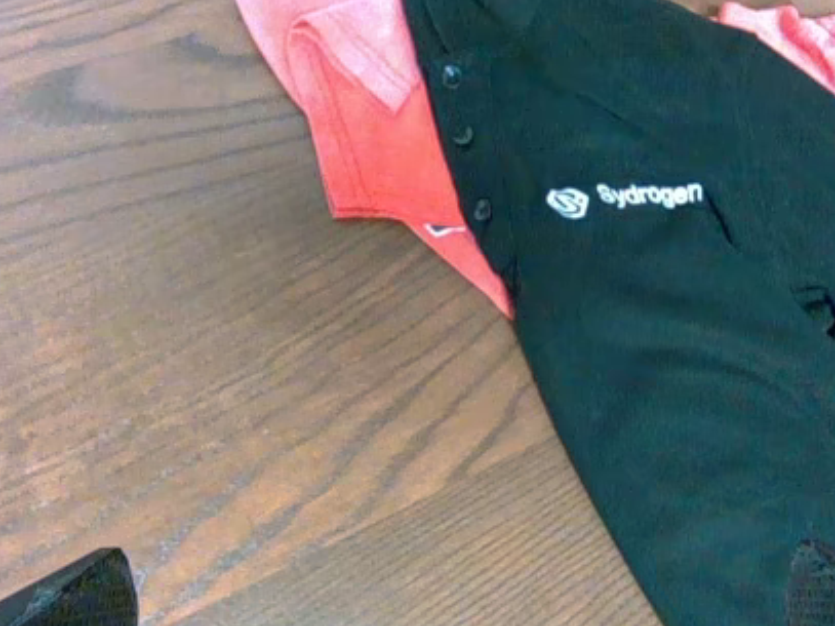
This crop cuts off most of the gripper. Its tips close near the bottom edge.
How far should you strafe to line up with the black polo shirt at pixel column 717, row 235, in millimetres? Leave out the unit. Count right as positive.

+139

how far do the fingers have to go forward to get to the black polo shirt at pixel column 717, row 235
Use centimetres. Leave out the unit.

28.0

